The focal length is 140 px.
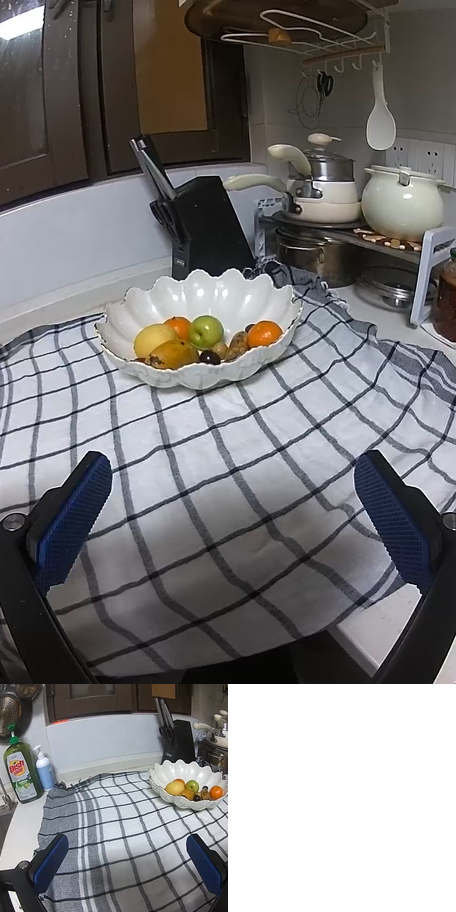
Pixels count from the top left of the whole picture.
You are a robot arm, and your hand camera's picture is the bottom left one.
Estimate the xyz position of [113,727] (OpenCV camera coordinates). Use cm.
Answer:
(-0.6, -29.5, 55.5)

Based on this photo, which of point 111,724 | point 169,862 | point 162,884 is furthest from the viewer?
point 111,724

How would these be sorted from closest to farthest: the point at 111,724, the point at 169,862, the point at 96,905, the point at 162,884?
the point at 96,905
the point at 162,884
the point at 169,862
the point at 111,724

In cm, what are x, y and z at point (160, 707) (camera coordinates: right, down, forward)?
(18.6, -37.5, 48.6)

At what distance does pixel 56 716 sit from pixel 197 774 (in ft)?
2.12

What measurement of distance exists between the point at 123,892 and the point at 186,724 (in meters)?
0.64

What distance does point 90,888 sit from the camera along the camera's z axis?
0.762 feet

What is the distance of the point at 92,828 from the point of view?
368 millimetres

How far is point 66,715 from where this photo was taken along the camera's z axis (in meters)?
0.52

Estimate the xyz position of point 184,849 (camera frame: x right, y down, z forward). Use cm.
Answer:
(15.6, 11.8, 28.2)

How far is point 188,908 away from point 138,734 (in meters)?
0.65

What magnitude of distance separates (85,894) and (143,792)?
366 millimetres

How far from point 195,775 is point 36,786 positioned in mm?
627

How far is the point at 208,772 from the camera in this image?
47.0cm

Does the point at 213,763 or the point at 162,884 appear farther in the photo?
the point at 213,763

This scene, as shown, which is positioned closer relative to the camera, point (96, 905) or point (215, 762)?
point (96, 905)

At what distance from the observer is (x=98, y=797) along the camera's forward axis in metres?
0.49

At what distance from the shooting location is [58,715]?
512 millimetres

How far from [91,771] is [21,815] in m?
0.35

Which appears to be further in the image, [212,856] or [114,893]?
[114,893]

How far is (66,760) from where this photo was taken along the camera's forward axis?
57.6 centimetres

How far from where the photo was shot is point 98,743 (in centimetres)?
57.7

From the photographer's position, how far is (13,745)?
0.39m
